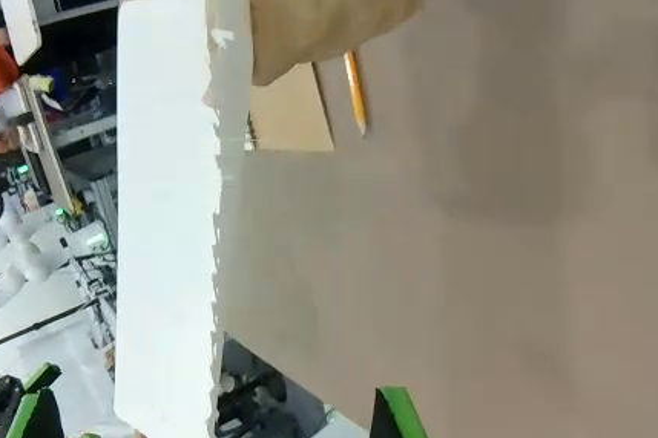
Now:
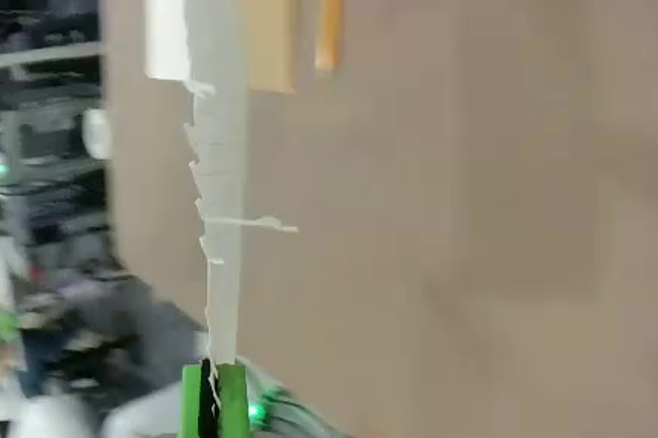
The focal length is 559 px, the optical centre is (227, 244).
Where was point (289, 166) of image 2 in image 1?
[349, 230]
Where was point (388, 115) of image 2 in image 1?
[437, 167]
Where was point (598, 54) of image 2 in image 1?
out of view
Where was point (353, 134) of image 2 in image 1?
[405, 191]
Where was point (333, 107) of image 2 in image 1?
[379, 164]
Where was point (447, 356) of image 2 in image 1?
[544, 423]
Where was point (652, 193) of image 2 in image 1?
out of view
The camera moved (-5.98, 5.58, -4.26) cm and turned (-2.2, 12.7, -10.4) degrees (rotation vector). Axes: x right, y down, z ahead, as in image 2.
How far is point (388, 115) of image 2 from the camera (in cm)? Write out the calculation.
Same point in image 1: (437, 167)
Lens distortion: too large to triangulate
Estimated depth ≈ 43.1 cm
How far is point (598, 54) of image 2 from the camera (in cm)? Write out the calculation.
Same point in image 1: out of view, so can't triangulate
Estimated depth ≈ 27.5 cm
